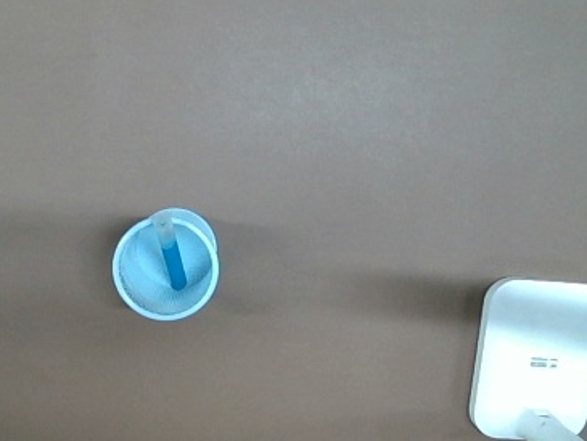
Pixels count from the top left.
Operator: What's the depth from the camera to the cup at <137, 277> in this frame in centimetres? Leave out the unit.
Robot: 57.1
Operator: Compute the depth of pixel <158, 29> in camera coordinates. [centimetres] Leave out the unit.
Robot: 58.1
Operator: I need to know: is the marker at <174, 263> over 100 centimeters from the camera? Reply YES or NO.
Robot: NO
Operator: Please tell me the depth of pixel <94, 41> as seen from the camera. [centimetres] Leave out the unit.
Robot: 57.6
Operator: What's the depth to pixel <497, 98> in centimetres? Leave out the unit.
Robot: 62.4
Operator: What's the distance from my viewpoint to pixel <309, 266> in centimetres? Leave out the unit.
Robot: 62.5
